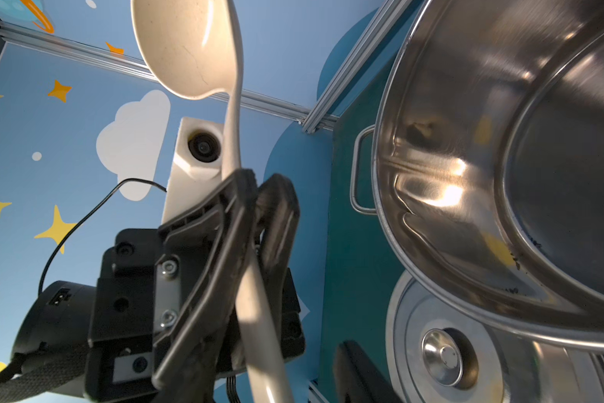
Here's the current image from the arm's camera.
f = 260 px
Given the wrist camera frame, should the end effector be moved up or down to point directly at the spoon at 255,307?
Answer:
In the camera picture, the jaws need to travel toward the spoon at 255,307 by going up.
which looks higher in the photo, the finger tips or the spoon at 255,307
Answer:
The spoon at 255,307 is higher in the photo.
